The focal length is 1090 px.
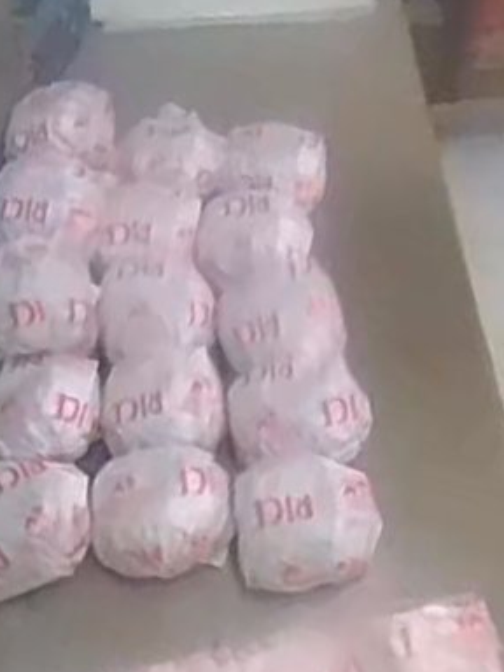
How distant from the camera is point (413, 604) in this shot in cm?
63.4

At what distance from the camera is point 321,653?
61.6 cm

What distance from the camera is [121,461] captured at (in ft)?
2.141

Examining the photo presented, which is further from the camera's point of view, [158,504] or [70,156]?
[70,156]

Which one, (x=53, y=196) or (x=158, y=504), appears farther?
(x=53, y=196)

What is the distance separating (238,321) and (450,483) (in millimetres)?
168

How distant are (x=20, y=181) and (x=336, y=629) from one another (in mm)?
352

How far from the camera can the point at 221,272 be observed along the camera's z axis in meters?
0.743

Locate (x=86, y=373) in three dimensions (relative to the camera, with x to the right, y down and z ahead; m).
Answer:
(-0.105, 0.024, 0.687)

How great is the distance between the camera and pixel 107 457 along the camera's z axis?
676mm

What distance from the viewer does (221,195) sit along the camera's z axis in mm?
782

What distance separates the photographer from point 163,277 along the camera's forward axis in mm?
737

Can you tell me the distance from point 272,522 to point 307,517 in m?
0.020

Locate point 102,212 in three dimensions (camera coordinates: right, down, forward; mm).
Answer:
(-105, -86, 754)

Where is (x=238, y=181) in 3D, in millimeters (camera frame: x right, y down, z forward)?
(-10, -113, 790)

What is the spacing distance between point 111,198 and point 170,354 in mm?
141

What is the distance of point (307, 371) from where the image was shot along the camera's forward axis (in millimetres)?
677

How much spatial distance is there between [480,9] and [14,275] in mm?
1532

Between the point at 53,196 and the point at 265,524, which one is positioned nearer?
the point at 265,524

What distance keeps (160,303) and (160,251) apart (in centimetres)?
4.5

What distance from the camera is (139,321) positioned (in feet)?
2.341
